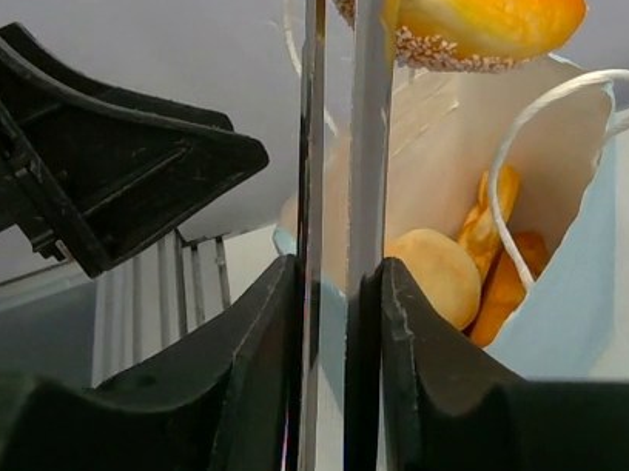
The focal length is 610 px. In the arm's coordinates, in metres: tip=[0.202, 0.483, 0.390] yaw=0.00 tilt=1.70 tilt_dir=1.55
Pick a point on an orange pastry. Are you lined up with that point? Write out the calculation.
Orange pastry: pixel (491, 0)
Where the gripper would land, going straight down: below the image
Offset right in the image ≈ 0.048 m
Offset up in the image ≈ 0.073 m
Image right, in the arm's axes = (cos(yaw), sin(yaw)) = (cos(0.00), sin(0.00)) = (1.000, 0.000)
Image up, in the arm's axes = (-sin(yaw), cos(yaw)) = (0.000, 1.000)
Move = offset right · image right + offset up · image up = 0.048 · (1.000, 0.000) + 0.073 · (0.000, 1.000) = (0.048, 0.073) m
New position = tip + move = (0.202, 0.483) + (0.048, 0.073) = (0.250, 0.556) m
Length of the move = √(0.048² + 0.073²) = 0.087 m
Lined up (within 0.02 m)? 0.087 ≥ 0.02, so no
